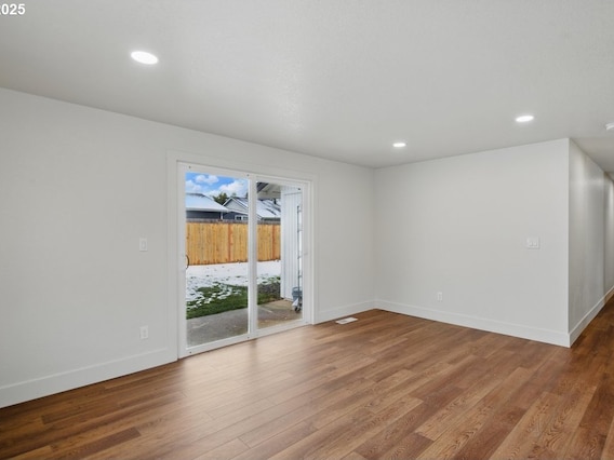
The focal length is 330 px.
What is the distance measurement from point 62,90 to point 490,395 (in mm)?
4394

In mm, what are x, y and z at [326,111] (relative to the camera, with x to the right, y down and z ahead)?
(196, -1129, 3186)

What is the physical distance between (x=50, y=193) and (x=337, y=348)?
3292 mm

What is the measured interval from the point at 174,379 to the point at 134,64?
272 cm

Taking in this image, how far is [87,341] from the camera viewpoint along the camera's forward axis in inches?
124

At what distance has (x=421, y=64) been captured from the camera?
87.9 inches

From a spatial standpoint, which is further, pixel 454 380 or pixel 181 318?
pixel 181 318

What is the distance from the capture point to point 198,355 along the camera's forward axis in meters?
3.85

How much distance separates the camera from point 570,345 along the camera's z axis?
391cm

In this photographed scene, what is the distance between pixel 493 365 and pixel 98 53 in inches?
171

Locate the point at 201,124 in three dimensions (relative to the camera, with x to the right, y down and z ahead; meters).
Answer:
(-1.13, -1.14, 3.66)

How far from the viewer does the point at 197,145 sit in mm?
3902

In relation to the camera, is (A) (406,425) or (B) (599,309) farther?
(B) (599,309)

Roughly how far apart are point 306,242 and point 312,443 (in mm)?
3168

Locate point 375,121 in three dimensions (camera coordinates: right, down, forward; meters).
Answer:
(0.72, -1.13, 3.45)

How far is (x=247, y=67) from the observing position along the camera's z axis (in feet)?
7.70

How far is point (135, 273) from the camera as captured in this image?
3.45m

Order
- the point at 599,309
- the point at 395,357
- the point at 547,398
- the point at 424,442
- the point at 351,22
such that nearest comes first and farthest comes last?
1. the point at 351,22
2. the point at 424,442
3. the point at 547,398
4. the point at 395,357
5. the point at 599,309

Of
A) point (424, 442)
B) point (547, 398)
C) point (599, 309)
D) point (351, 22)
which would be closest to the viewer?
point (351, 22)

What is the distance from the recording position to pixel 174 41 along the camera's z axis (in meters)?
2.04

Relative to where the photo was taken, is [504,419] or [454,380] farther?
[454,380]

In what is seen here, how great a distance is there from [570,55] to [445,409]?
266 centimetres

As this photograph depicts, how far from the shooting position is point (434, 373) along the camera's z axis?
129 inches
